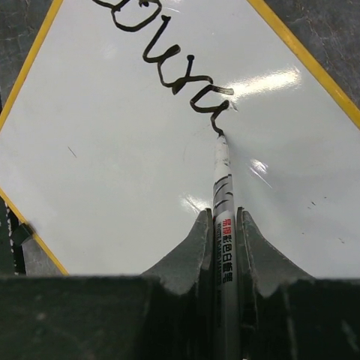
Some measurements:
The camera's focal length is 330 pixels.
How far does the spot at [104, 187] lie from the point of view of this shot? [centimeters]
25.2 cm
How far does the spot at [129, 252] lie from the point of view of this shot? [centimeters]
25.9 cm
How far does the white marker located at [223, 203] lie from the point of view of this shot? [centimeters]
13.2 cm
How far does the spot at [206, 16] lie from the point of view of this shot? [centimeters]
17.7 cm
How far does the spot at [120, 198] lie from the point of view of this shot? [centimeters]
24.6 cm
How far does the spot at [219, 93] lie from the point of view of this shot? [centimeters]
18.5 cm
